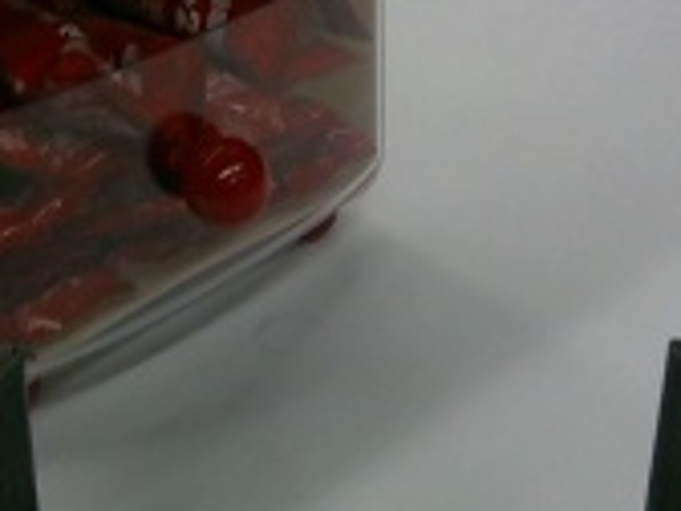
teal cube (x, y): Not found
red knob position in the image: [216, 176]
the spot at pixel [610, 395] depth from viewpoint: 7.9 inches
